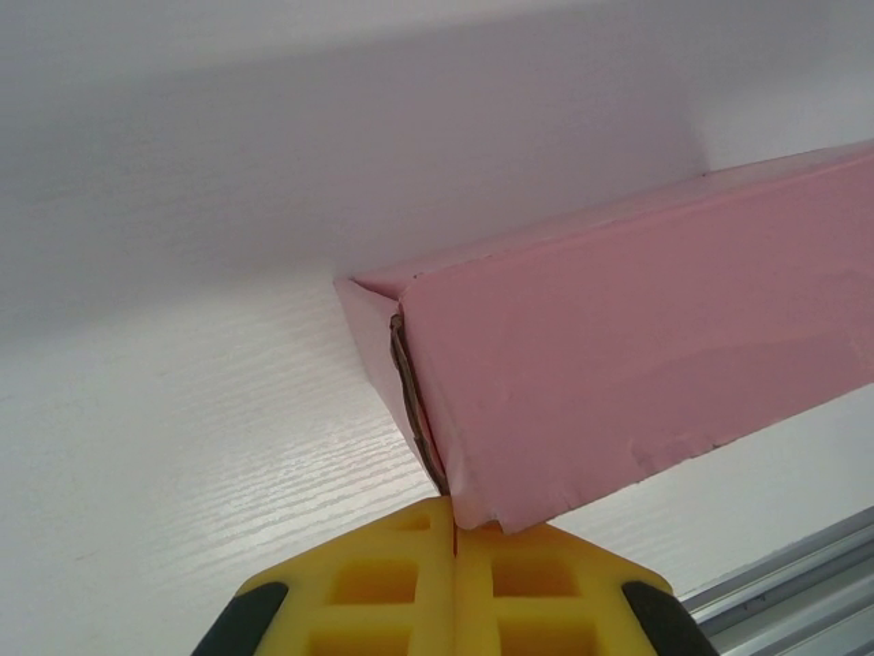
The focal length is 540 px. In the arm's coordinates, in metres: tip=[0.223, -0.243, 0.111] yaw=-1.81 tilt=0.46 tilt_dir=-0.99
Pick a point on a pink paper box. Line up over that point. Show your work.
Pink paper box: at (581, 351)
Going straight down, the gripper lands at: (354, 396)
Offset right in the image ~ 0.016 m
Offset up in the image ~ 0.032 m
Image right, in the arm's axes = (cos(yaw), sin(yaw)) = (cos(-1.81), sin(-1.81)) = (-0.237, -0.972)
Image up, in the arm's axes = (-sin(yaw), cos(yaw)) = (0.972, -0.237)
Move = offset right * image right + offset up * image up = 0.016 * (-0.237, -0.972) + 0.032 * (0.972, -0.237) = (0.027, -0.023) m
New position = tip + move = (0.223, -0.243) + (0.027, -0.023) = (0.250, -0.266) m
Distance to move = sqrt(0.027**2 + (-0.023)**2) = 0.035 m
Lined up before the move (within 0.02 m)? 0.035 >= 0.02, so no
